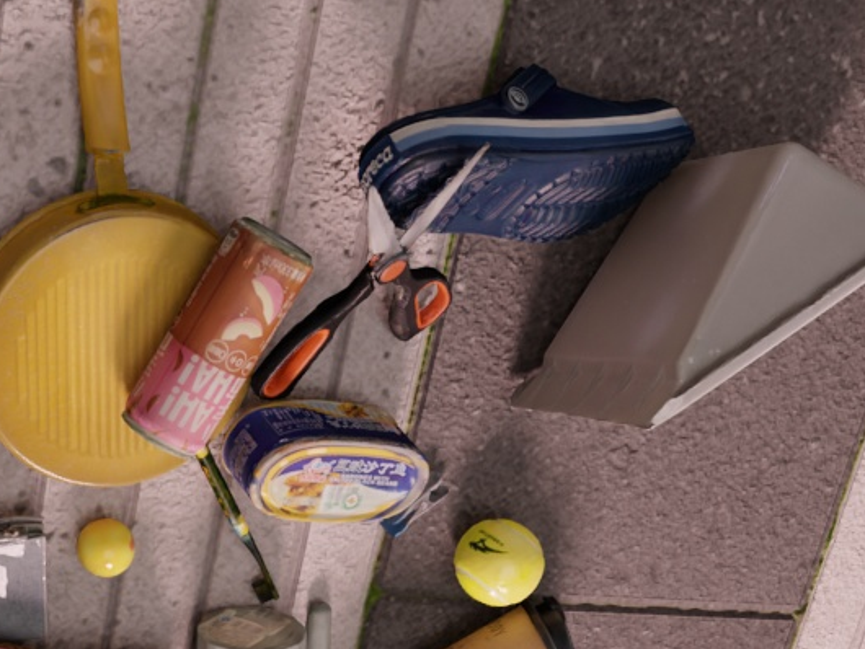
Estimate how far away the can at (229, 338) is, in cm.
93.1
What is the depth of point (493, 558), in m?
1.084
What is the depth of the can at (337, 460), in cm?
103.1
